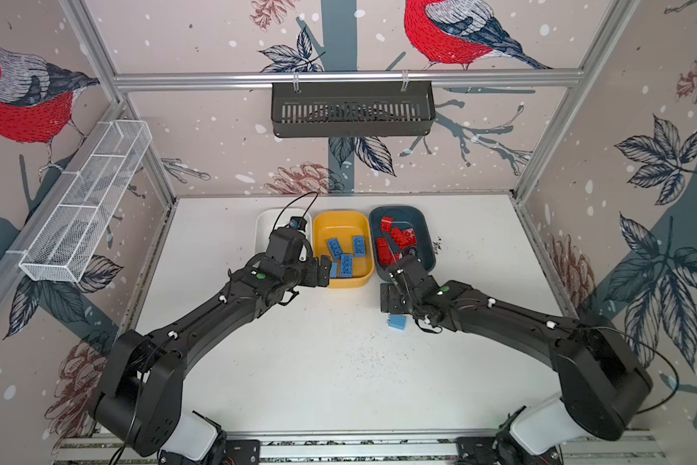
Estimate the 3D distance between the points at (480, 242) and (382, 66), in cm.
58.6
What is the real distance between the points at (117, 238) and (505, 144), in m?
1.156
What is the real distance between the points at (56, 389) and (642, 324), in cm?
123.8
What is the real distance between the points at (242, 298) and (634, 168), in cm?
85.1
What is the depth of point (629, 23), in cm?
82.5
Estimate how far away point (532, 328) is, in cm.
50.9
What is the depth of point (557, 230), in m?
1.079
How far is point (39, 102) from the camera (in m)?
0.740
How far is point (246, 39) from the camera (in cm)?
89.6
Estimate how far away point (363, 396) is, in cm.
83.7
